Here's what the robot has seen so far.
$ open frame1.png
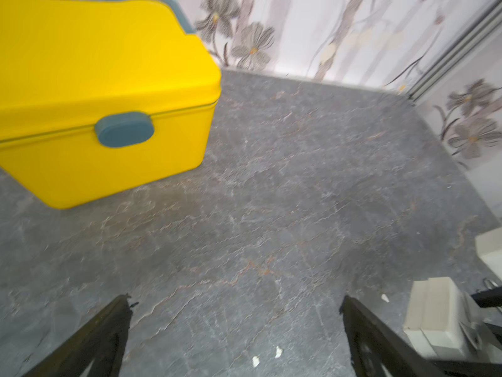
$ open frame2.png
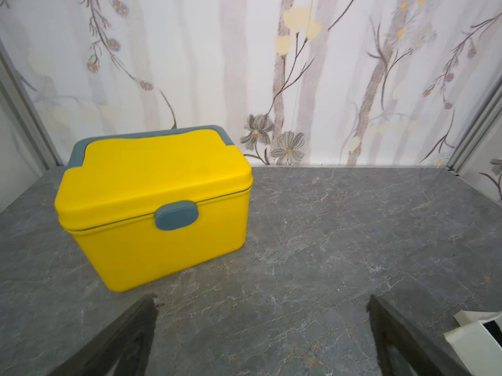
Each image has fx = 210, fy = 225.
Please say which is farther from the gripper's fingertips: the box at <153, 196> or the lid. lid
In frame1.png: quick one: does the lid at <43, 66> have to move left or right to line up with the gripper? right
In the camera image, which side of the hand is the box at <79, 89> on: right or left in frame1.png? left
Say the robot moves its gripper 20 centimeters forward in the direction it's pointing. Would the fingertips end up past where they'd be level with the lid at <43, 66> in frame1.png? Yes.
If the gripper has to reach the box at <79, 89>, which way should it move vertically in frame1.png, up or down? up
